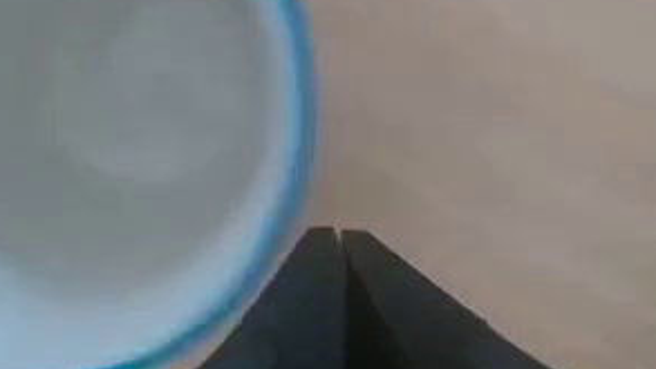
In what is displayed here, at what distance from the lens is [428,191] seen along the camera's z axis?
201mm

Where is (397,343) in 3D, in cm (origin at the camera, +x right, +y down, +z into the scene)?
(0.7, 1.6, 7.6)

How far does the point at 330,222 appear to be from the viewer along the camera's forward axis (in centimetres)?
20.3

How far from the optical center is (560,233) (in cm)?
20.3

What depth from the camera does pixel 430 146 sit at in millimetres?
198

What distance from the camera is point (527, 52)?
7.64 inches

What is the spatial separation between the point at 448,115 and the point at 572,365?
8.1 centimetres

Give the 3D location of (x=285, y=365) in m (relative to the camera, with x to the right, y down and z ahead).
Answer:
(-0.004, 0.016, 0.065)

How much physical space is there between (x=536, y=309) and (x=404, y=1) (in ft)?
0.308

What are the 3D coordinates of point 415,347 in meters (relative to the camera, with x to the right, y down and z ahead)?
(0.008, 0.016, 0.072)

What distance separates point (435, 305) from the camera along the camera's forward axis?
80mm

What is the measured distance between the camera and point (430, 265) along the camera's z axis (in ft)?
0.673

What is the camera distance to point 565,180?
0.656 feet

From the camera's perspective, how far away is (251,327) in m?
0.072

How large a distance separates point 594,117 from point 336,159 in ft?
0.230
